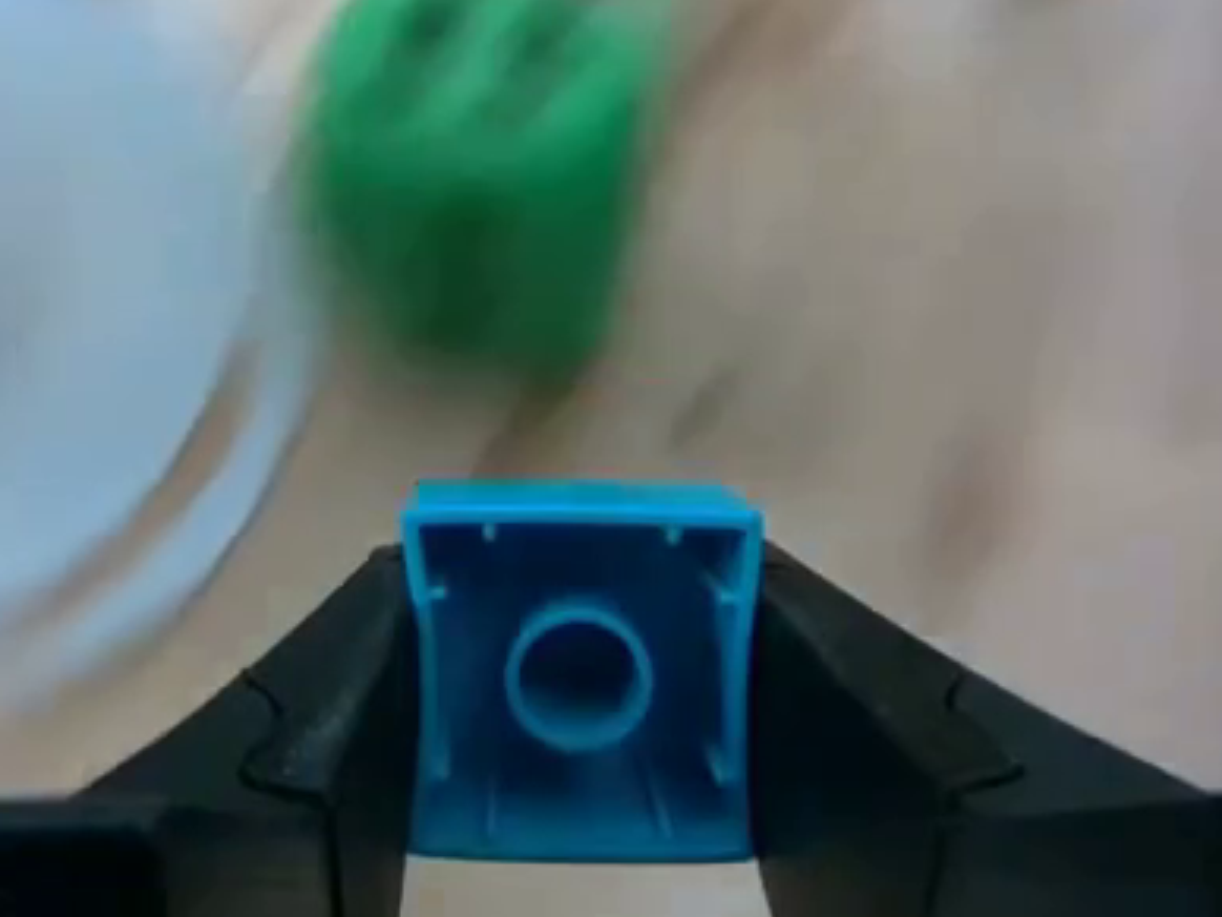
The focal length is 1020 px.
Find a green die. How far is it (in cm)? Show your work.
Pixel: (492, 61)
Edge pixels: (311, 103), (644, 174)
Size in pixels = sqrt((644 - 311)**2 + (174 - 103)**2) = 340 px
Real size ~ 7.5 cm
Depth = focal length * real size / size in pixels = 1020 * 7.5 / 340 = 22.5 cm
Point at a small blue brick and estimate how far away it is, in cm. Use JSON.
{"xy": [577, 581], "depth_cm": 9.0}
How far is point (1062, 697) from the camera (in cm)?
22.4
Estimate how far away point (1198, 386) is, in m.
0.264
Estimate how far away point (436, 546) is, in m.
0.089
